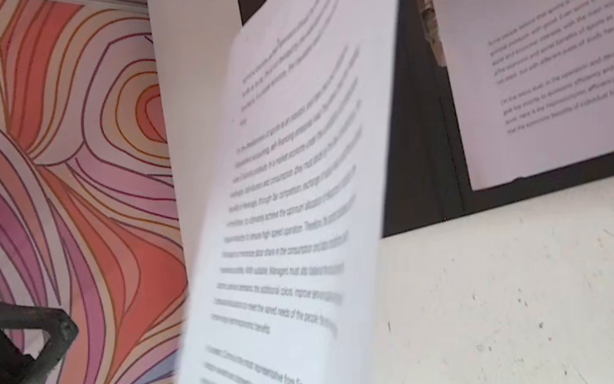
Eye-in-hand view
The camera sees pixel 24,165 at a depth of 31.3 in.
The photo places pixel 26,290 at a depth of 30.2 in.
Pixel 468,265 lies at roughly 14.9 in from the camera.
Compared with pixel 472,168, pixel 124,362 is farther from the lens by 17.8 in.
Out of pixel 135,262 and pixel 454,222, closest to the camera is pixel 454,222.
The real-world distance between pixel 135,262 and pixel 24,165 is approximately 8.2 in.
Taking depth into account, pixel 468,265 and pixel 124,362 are 24.7 in apart.
